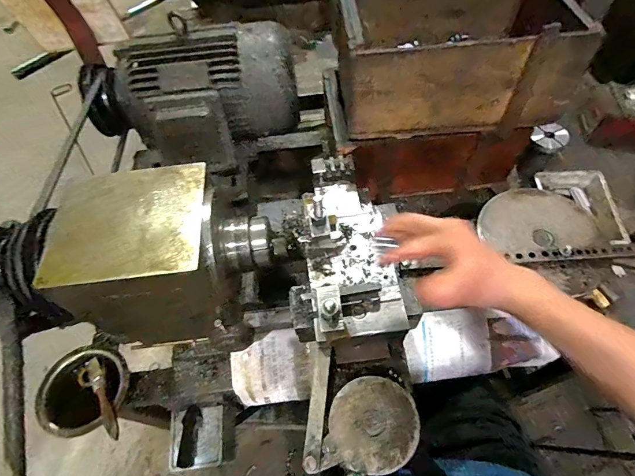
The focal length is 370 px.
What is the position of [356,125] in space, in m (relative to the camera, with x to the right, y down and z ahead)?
(0.064, -0.187, 0.619)

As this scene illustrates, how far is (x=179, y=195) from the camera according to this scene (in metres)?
0.43

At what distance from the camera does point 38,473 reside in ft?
3.43

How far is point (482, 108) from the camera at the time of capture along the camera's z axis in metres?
0.61

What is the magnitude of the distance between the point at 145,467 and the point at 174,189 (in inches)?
48.67

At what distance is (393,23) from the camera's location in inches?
28.40

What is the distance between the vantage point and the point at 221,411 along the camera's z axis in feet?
2.06

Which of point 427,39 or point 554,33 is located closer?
point 554,33

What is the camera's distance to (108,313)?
1.530 feet

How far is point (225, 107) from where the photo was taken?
65.0 cm

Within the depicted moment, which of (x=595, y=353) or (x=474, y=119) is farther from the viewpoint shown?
(x=474, y=119)

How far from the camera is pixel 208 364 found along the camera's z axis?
0.63 m

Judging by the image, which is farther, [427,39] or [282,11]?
[282,11]

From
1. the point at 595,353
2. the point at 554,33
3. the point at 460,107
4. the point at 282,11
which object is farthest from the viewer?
the point at 282,11

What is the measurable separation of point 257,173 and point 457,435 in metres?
1.08

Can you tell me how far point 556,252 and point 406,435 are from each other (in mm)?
337

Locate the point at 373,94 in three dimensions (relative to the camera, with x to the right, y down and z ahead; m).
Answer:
(0.087, -0.222, 0.579)

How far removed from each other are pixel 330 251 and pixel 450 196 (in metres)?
0.40

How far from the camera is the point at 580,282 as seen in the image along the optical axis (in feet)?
1.67

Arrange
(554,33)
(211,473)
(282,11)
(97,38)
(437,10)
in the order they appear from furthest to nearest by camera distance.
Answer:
(282,11) > (211,473) > (97,38) > (437,10) > (554,33)

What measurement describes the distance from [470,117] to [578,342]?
0.43 meters

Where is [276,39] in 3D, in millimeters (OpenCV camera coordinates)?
(-70, -337, 643)

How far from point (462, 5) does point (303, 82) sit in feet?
1.63
